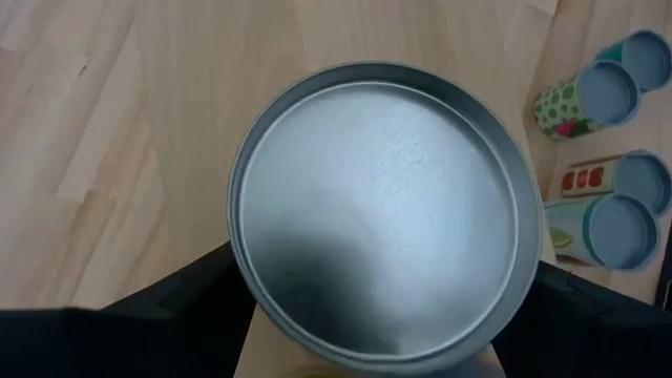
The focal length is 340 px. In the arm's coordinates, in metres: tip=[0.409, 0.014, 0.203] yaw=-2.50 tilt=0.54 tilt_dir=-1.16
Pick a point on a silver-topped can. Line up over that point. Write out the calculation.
Silver-topped can: at (383, 214)
Going straight down, the gripper lands at: (369, 251)
Offset right in the picture ≈ -0.004 m
Offset up in the picture ≈ 0.008 m
Picture right, in the arm's axes = (cos(yaw), sin(yaw)) = (cos(-2.50), sin(-2.50)) = (-0.801, -0.598)
Picture up, in the arm's axes = (-sin(yaw), cos(yaw)) = (0.598, -0.801)
Move = offset right * picture right + offset up * picture up = -0.004 * (-0.801, -0.598) + 0.008 * (0.598, -0.801) = (0.008, -0.004) m
Target = tip + move = (0.409, 0.014) + (0.008, -0.004) = (0.417, 0.010) m
Distance to move = sqrt(0.008^2 + (-0.004)^2) = 0.009 m
Lined up already (within 0.02 m)? 0.009 < 0.02, so yes
